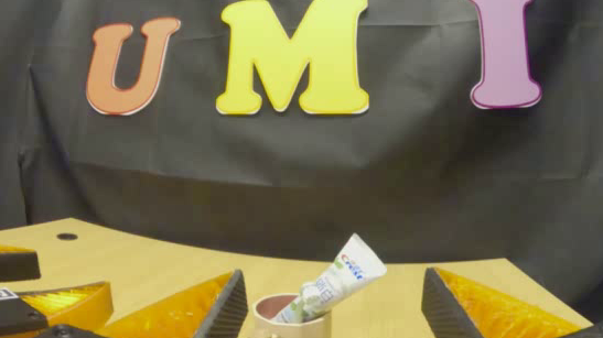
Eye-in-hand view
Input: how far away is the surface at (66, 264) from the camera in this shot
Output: From the lens, the surface at (66, 264) is about 22.6in away.
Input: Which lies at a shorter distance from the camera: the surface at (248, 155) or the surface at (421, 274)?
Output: Comparing the surface at (248, 155) and the surface at (421, 274), the smaller distance from the camera belongs to the surface at (421, 274).
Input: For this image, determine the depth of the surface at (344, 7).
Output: The surface at (344, 7) has a depth from the camera of 28.4in.
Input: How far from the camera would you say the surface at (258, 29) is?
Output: Relative to the camera, the surface at (258, 29) sits at a depth of 31.3in.
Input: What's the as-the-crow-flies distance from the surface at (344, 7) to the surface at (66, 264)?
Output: Measured point to point, the surface at (344, 7) and the surface at (66, 264) are 34.6in apart.
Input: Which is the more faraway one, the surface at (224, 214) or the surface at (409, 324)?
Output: Of the surface at (224, 214) and the surface at (409, 324), the more remote from the camera is the surface at (224, 214).
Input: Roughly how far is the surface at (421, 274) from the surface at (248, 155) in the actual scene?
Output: The surface at (248, 155) lies at a distance from the surface at (421, 274) of about 18.4in.
